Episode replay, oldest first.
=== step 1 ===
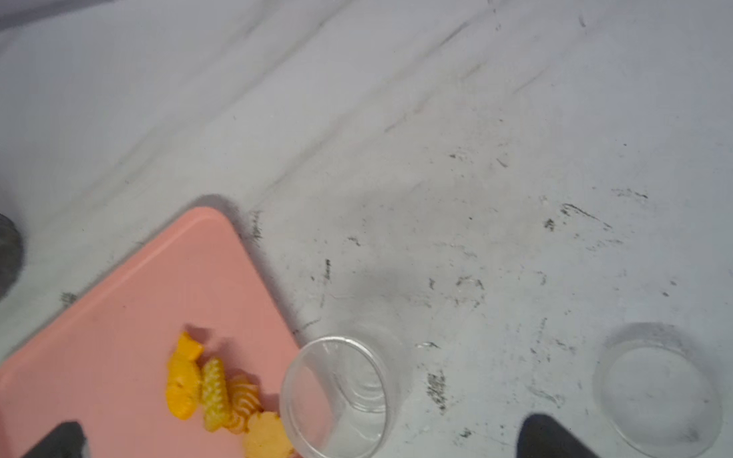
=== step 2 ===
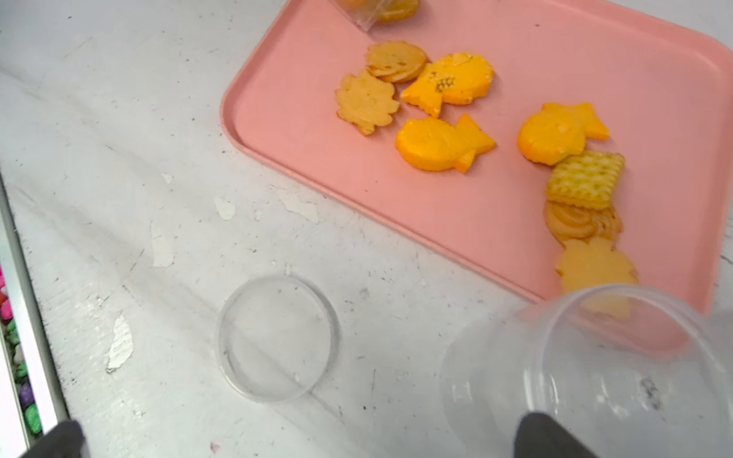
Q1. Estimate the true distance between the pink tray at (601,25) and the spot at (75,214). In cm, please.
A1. 39.5 cm

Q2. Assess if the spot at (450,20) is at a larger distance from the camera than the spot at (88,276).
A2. Yes

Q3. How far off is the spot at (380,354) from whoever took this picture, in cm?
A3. 26.6 cm

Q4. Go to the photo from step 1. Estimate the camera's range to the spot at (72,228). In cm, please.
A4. 42.9 cm

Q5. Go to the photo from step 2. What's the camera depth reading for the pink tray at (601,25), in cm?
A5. 35.1 cm

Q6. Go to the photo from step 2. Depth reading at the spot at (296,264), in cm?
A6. 27.7 cm

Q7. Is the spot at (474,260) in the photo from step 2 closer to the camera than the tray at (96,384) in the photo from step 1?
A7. Yes

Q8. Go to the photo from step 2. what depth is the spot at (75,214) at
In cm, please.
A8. 27.3 cm

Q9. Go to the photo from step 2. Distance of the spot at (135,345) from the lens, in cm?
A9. 25.3 cm

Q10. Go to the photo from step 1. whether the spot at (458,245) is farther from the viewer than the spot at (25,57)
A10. No

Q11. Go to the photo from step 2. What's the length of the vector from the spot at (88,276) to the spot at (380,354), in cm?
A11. 18.3 cm

